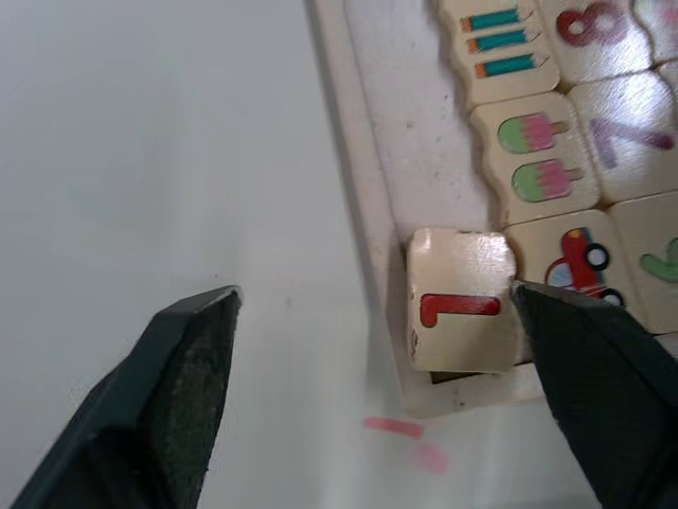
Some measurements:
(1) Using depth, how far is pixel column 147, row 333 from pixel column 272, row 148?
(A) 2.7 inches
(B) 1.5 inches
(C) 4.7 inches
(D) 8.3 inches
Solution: (A) 2.7 inches
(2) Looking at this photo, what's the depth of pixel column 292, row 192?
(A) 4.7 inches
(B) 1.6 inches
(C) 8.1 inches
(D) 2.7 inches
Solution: (A) 4.7 inches
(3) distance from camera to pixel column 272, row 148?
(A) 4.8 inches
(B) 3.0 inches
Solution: (A) 4.8 inches
